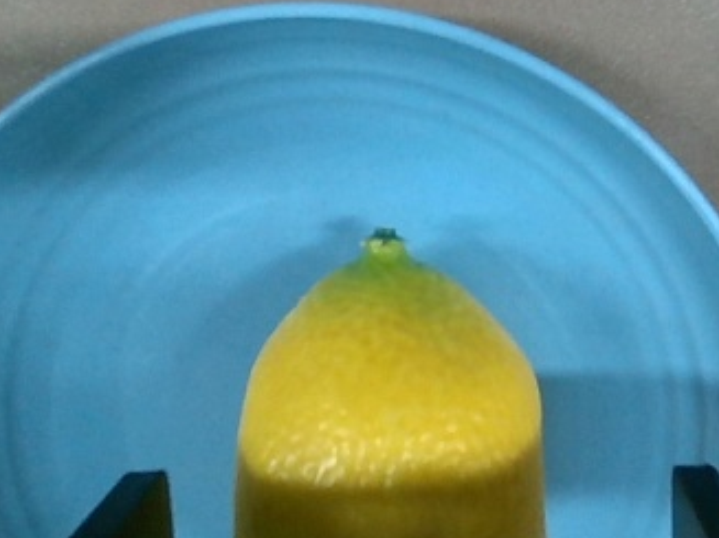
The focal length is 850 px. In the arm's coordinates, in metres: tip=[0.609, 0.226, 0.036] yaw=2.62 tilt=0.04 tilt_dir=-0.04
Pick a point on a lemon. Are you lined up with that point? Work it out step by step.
Lemon: at (390, 464)
Spot straight below the gripper: (424, 479)
Gap right in the picture ~ -0.003 m
Gap up in the picture ~ 0.015 m
Picture right, in the arm's axes = (cos(yaw), sin(yaw)) = (cos(2.62), sin(2.62)) = (-0.867, 0.498)
Picture up, in the arm's axes = (-sin(yaw), cos(yaw)) = (-0.498, -0.867)
Move = gap right * picture right + gap up * picture up = -0.003 * (-0.867, 0.498) + 0.015 * (-0.498, -0.867) = (-0.005, -0.014) m
New position = tip + move = (0.609, 0.226) + (-0.005, -0.014) = (0.604, 0.212) m
Length of the move = sqrt((-0.005)**2 + (-0.014)**2) = 0.015 m
Lined up (within 0.02 m)? 0.015 < 0.02, so yes
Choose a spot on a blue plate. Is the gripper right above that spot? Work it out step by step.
Blue plate: at (34, 275)
Spot straight below the gripper: (424, 479)
Gap right in the picture ~ -0.084 m
Gap up in the picture ~ 0.036 m
Picture right, in the arm's axes = (cos(yaw), sin(yaw)) = (cos(2.62), sin(2.62)) = (-0.867, 0.498)
Picture up, in the arm's axes = (-sin(yaw), cos(yaw)) = (-0.498, -0.867)
Move = gap right * picture right + gap up * picture up = -0.084 * (-0.867, 0.498) + 0.036 * (-0.498, -0.867) = (0.055, -0.073) m
New position = tip + move = (0.609, 0.226) + (0.055, -0.073) = (0.664, 0.153) m
Length of the move = sqrt(0.055**2 + (-0.073)**2) = 0.091 m
Lined up (within 0.02 m)? 0.091 >= 0.02, so no
